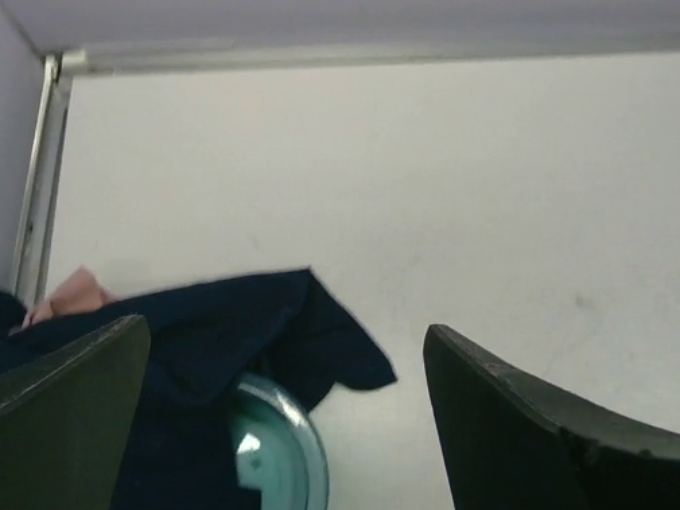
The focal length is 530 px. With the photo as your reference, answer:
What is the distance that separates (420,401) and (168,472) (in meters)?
0.21

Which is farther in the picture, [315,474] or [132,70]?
[132,70]

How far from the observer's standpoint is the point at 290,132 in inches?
20.57

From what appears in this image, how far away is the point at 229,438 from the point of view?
408 mm

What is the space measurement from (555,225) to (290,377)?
277 millimetres

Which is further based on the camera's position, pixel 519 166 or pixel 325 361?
pixel 519 166

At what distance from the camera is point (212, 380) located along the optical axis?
0.35 metres

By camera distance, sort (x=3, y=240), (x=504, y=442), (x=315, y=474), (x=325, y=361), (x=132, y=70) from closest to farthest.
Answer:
(x=504, y=442), (x=315, y=474), (x=325, y=361), (x=3, y=240), (x=132, y=70)

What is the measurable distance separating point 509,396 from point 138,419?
0.33m

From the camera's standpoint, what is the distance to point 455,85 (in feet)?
1.79

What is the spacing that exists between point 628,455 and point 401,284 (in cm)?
41.4

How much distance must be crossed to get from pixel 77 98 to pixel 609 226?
0.53 meters

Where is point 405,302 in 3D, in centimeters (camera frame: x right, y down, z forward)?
(5.7, 4.1, 46.9)

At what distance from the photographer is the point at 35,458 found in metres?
0.09

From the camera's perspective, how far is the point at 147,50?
1.827ft

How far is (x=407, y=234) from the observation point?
49.0 centimetres

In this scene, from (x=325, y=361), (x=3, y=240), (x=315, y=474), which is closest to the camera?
(x=315, y=474)

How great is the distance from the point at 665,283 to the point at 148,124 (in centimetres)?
50.3

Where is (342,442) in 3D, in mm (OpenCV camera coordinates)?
(2, 153, 428)

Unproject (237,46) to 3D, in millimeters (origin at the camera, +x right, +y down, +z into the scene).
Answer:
(-108, -220, 558)

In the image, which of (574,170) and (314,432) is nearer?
(314,432)

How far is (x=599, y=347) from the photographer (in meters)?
0.46

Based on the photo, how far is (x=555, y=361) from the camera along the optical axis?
45.5cm
